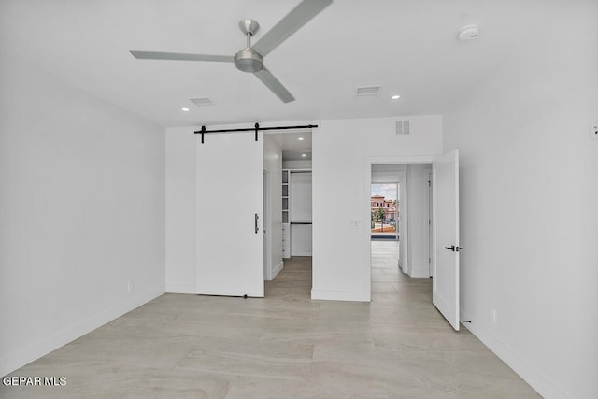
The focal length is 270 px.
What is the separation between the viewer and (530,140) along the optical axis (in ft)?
6.86

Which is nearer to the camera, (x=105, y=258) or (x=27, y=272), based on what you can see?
(x=27, y=272)

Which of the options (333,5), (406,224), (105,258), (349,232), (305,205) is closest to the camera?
(333,5)

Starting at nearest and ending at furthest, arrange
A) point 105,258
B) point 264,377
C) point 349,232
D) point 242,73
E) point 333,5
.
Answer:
point 333,5 → point 264,377 → point 242,73 → point 105,258 → point 349,232

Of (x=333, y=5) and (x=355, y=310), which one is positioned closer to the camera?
(x=333, y=5)

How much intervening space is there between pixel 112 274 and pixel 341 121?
3.66 m

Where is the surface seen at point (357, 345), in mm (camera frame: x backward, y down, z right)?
(-2699, 1452, 582)

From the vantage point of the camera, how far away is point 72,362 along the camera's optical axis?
244 cm

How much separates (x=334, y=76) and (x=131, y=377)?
10.5 feet

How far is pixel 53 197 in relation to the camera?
266cm

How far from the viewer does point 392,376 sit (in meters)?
2.22

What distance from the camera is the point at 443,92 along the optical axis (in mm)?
3055

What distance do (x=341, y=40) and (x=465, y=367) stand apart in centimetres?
289

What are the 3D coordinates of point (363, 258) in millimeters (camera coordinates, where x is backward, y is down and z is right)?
(-3930, 854, 942)

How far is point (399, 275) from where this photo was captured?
541cm

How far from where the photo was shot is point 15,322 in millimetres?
2314

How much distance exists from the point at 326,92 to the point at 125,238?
3161 millimetres

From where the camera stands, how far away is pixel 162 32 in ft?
6.44

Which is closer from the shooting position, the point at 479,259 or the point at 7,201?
the point at 7,201

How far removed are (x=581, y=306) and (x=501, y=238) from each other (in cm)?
87

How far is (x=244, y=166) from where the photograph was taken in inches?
164

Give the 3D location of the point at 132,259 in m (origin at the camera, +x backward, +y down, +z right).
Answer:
(-3.69, 0.81, -2.27)

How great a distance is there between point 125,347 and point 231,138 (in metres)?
2.92
